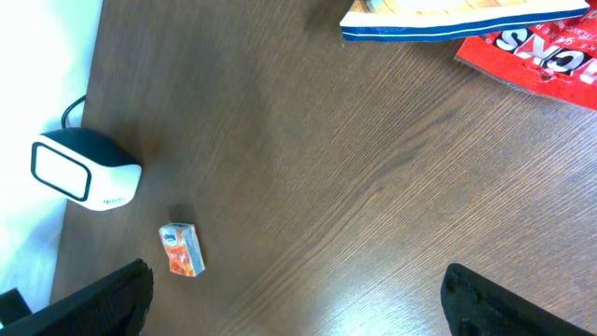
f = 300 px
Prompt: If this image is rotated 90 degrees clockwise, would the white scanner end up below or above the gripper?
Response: above

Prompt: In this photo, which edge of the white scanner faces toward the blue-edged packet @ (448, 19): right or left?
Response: right

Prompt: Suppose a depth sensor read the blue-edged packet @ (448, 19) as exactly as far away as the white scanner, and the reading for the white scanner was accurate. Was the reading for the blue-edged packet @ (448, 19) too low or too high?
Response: too high

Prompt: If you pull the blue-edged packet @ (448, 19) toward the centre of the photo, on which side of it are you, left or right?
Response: left

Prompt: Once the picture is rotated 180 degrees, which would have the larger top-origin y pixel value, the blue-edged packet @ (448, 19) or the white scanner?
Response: the blue-edged packet

